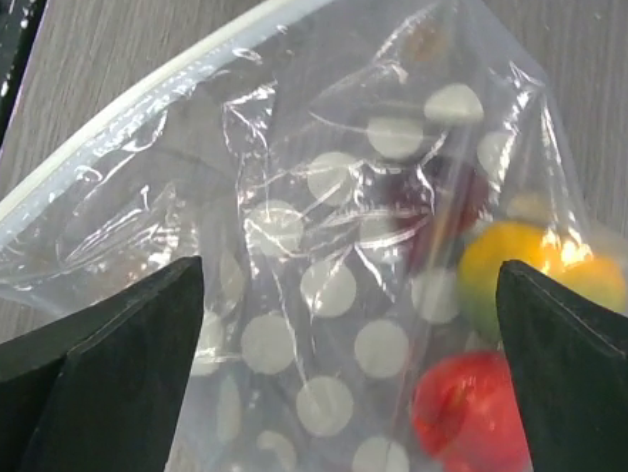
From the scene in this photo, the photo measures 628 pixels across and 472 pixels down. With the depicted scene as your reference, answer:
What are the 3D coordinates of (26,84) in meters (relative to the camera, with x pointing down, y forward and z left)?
(-0.077, 0.289, 0.146)

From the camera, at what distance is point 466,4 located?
12.32 inches

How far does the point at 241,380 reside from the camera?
11.26 inches

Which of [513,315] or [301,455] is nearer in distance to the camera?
[513,315]

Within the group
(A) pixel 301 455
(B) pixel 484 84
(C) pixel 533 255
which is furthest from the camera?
(B) pixel 484 84

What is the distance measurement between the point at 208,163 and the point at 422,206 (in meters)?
0.116

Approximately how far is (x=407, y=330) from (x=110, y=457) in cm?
21.3

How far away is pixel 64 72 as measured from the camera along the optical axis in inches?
11.47

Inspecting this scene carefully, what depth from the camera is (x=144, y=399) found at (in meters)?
0.114

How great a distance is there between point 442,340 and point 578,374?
20.6 centimetres

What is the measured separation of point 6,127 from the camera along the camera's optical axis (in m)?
0.288

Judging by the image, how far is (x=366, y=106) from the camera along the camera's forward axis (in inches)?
11.93

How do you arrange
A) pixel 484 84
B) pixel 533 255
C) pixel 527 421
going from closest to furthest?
pixel 527 421, pixel 533 255, pixel 484 84

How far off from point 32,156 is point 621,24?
34.2 centimetres

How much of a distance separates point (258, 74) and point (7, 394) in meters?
0.252

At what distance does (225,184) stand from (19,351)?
208 millimetres

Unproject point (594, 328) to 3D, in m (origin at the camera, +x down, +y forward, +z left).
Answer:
(0.016, 0.092, -0.048)

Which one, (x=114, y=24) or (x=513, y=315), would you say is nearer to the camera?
(x=513, y=315)

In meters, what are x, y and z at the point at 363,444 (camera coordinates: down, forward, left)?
(0.105, 0.288, -0.026)

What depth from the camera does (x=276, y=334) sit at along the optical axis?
290 mm

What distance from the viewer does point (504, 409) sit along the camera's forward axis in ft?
0.776

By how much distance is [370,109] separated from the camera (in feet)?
0.995

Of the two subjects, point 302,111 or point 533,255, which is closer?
point 533,255
